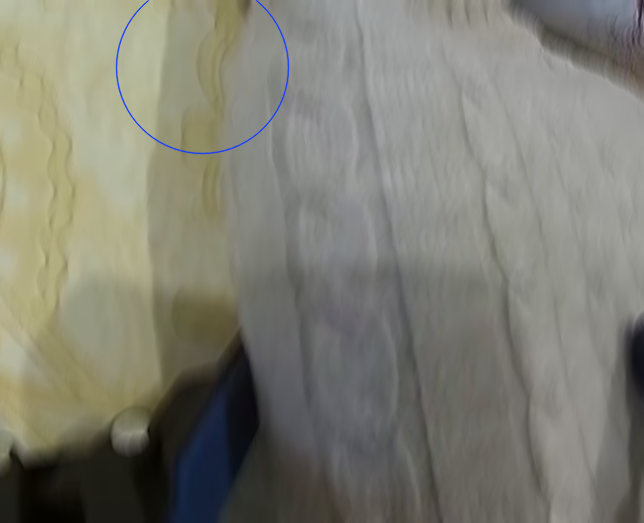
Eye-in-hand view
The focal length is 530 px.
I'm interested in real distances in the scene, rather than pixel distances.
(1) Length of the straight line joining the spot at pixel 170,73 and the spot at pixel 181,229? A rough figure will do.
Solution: ~42 mm.
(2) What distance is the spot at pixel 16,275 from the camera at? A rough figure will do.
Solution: ~102 mm.
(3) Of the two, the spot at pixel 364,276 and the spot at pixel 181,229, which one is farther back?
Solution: The spot at pixel 181,229.
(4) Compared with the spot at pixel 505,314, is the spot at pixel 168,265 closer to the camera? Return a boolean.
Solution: False
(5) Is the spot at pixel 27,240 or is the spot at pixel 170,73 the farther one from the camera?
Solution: The spot at pixel 170,73.
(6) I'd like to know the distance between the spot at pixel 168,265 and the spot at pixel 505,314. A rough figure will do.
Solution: ~76 mm.
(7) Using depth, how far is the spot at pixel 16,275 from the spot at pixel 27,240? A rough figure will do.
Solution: ~8 mm.
